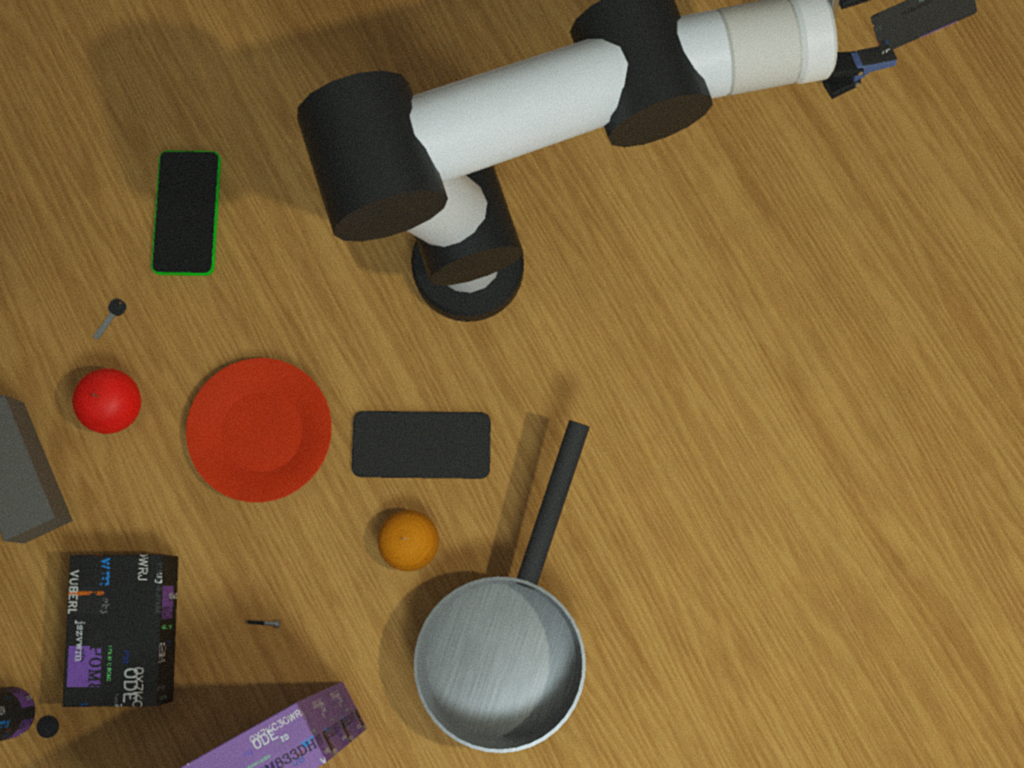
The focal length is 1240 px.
The estimated depth of the surface at <218, 405> from the camera is 1.35 meters.
Comparing how far the card at <917, 20> and the phone at <186, 213> are from the camera, the nearer is the card.
Measured from the camera, the surface at <750, 483> is 1.35 meters away.
The distance from the camera to the pot at <506, 643> is 1.31 meters.
